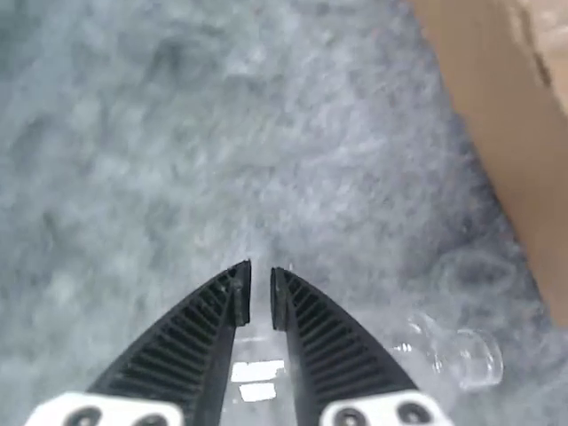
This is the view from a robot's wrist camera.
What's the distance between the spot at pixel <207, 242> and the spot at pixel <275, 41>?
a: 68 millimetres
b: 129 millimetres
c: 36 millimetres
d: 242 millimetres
a
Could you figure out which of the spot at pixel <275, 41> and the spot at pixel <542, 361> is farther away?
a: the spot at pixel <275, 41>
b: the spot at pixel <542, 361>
b
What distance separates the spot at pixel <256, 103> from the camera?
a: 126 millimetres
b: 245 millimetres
a
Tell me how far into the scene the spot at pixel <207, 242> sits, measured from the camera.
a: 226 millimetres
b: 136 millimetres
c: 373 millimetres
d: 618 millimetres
b
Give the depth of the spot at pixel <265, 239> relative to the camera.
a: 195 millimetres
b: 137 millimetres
b
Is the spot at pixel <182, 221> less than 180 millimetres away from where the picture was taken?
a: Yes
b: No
a
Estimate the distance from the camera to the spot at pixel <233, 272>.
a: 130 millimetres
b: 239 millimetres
a
